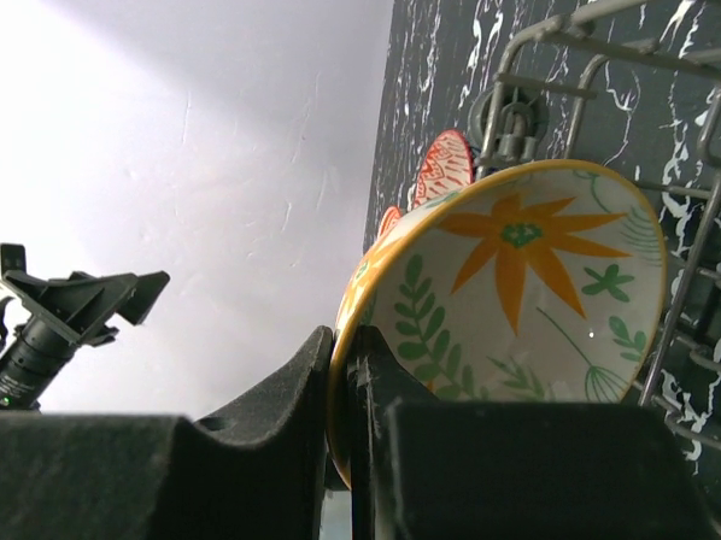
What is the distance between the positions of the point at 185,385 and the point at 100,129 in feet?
1.671

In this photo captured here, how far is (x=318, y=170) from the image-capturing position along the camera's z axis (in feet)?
2.846

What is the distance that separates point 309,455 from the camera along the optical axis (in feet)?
0.314

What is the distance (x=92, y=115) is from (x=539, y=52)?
0.731 m

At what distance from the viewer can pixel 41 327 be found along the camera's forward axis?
1.621 feet

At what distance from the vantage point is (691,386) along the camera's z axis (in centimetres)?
19.0

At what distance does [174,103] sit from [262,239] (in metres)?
0.272

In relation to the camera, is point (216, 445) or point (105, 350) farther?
point (105, 350)

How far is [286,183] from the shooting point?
86.7 centimetres

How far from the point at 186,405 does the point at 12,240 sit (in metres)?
0.444

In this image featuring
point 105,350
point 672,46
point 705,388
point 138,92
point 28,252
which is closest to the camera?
point 705,388

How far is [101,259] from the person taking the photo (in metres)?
0.864

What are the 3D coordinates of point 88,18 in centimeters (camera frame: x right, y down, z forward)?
(-41.8, -38.6, 73.6)

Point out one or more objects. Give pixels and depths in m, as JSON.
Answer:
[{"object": "rack", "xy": [703, 233], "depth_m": 0.188}, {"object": "orange flower", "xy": [511, 277], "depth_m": 0.169}]

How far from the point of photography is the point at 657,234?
0.150 m

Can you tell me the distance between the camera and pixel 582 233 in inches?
6.03

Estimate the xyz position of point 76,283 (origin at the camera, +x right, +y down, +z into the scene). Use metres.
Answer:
(-0.289, 0.014, 0.484)

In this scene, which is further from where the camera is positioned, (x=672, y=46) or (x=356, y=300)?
(x=672, y=46)
